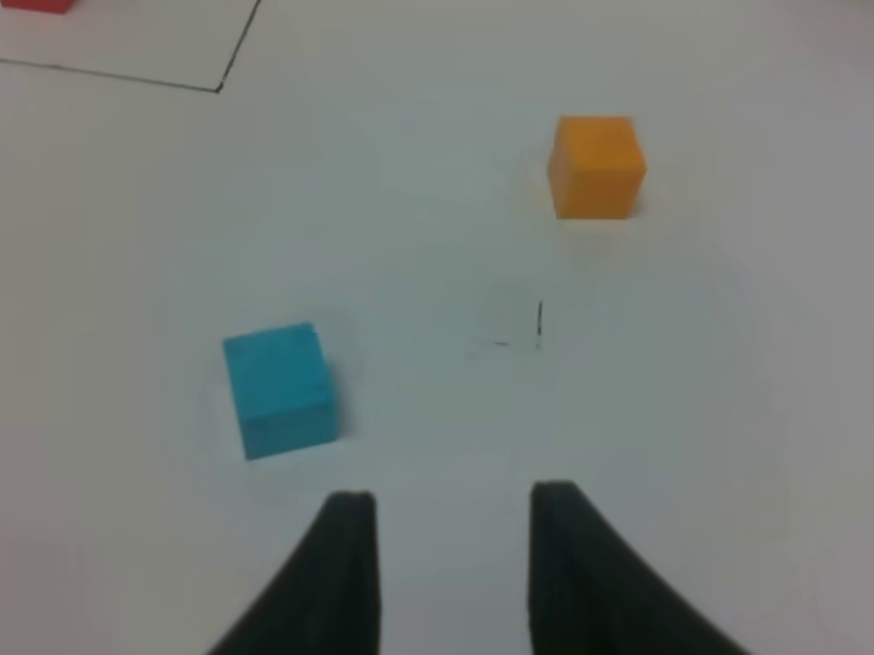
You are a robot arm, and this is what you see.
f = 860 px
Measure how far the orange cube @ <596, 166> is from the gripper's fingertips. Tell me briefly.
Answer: Close to 360 millimetres.
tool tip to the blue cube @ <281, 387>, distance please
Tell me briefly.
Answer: Around 248 millimetres, I'd say.
